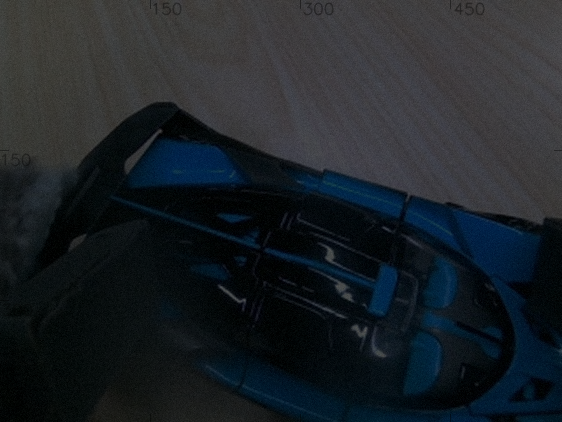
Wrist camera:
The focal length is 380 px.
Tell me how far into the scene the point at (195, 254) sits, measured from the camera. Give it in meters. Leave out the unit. 0.091
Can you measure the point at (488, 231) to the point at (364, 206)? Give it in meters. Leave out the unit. 0.032
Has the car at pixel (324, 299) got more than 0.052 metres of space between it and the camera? Yes
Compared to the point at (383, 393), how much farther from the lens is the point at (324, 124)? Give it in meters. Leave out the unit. 0.070
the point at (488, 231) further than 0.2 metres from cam No
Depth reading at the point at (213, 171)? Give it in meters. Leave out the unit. 0.109
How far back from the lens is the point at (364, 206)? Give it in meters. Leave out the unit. 0.099
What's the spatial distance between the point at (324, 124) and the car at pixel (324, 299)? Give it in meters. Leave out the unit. 0.086
